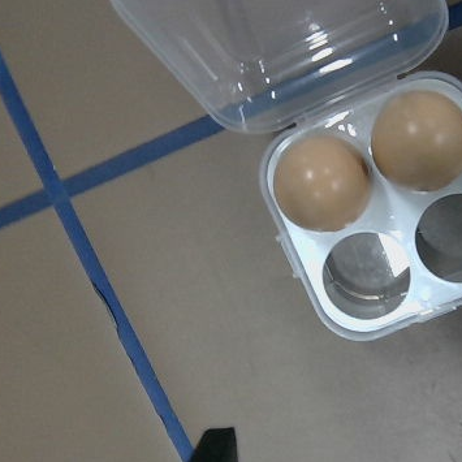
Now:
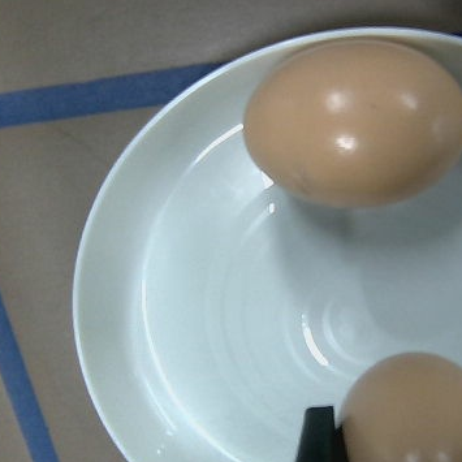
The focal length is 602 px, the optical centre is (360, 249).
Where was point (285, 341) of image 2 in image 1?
out of view
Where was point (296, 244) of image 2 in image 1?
out of view
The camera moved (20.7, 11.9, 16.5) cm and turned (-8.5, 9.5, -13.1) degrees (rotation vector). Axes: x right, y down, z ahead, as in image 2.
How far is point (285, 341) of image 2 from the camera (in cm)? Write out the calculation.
Same point in image 1: out of view, so can't triangulate
Estimated depth ≈ 20.4 cm
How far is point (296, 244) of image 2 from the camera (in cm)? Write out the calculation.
Same point in image 1: out of view, so can't triangulate
Estimated depth ≈ 19.2 cm
